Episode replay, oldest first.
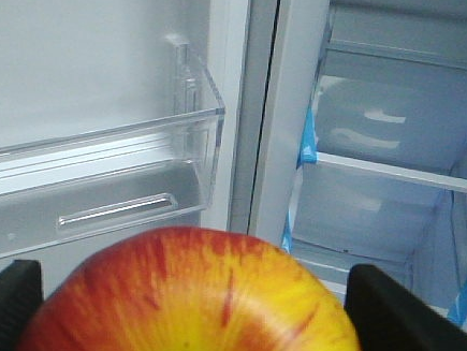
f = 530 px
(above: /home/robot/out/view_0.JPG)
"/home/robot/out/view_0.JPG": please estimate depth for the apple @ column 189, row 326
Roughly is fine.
That's 9 centimetres.
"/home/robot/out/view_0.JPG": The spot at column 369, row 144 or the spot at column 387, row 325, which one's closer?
The nearer one is the spot at column 387, row 325.
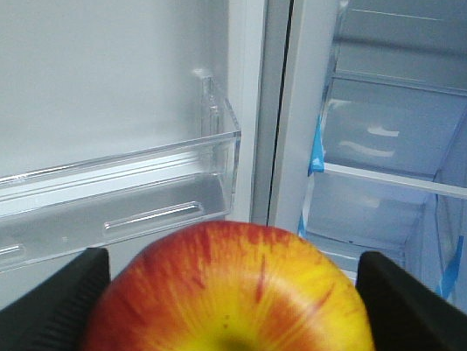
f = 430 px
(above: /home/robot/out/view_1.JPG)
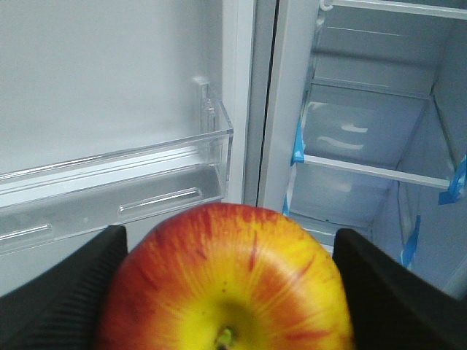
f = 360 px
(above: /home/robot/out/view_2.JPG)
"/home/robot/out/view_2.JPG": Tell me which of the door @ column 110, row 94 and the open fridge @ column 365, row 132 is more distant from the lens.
That would be the open fridge.
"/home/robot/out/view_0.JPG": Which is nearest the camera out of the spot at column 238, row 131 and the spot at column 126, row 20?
The spot at column 126, row 20.
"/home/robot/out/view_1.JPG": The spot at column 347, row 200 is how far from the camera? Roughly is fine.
It's about 114 centimetres away.
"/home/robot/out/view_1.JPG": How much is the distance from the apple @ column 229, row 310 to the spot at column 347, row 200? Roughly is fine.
I'd say 109 centimetres.
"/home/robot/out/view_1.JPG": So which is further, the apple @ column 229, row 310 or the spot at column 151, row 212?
Farther: the spot at column 151, row 212
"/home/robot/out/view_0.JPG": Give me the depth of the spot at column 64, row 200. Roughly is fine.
About 35 centimetres from the camera.
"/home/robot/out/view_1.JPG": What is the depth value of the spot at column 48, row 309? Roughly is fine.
Depth: 8 centimetres.
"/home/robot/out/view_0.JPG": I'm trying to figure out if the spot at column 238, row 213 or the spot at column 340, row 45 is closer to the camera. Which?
The spot at column 238, row 213 is closest.
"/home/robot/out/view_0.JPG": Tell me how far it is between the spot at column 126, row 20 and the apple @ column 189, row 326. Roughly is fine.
They're about 29 centimetres apart.
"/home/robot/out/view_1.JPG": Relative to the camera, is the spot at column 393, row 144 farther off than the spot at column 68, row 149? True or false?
true
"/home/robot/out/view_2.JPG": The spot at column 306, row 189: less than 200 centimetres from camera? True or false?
true
